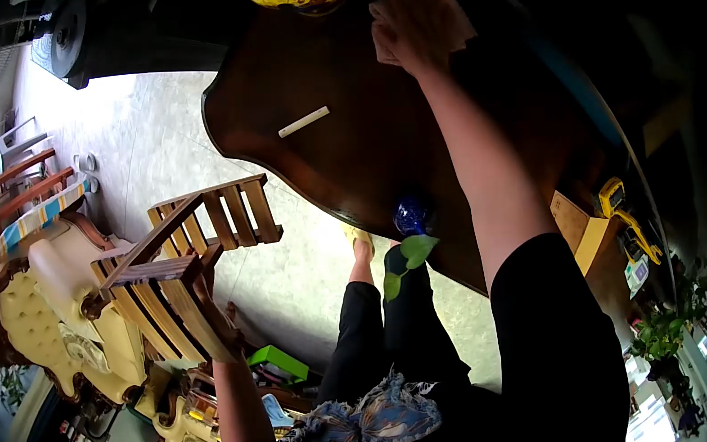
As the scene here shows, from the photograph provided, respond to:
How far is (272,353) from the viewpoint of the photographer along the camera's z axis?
121.4 cm

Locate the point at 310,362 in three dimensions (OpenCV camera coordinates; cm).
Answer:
(-26.2, 86.7, 152.9)

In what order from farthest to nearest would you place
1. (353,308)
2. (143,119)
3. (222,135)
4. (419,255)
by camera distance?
1. (143,119)
2. (353,308)
3. (222,135)
4. (419,255)

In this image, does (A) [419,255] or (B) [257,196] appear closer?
(A) [419,255]

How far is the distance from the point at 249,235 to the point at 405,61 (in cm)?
37.9

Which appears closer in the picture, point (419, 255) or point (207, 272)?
point (419, 255)

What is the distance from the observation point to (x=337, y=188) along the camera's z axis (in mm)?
524

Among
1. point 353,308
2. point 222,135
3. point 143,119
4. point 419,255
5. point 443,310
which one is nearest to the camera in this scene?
point 419,255

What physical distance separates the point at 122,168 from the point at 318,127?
1.261m

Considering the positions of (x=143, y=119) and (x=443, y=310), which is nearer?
(x=143, y=119)

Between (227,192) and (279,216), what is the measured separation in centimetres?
74.8

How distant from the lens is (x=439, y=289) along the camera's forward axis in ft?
4.201

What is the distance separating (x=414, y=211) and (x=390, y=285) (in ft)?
0.527

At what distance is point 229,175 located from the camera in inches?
42.49

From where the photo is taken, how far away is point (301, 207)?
3.701 feet

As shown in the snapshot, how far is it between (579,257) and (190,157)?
1351 millimetres

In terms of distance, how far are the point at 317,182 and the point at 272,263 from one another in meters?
0.836

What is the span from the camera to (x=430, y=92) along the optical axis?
0.352 meters

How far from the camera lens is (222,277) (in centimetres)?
130.5

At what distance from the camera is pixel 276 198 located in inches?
43.44

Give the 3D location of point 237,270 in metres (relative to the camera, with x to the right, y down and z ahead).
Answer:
(-0.577, 0.250, 1.277)

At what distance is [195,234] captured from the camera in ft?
1.414

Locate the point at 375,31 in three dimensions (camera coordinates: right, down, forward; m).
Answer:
(0.038, -0.315, 0.379)
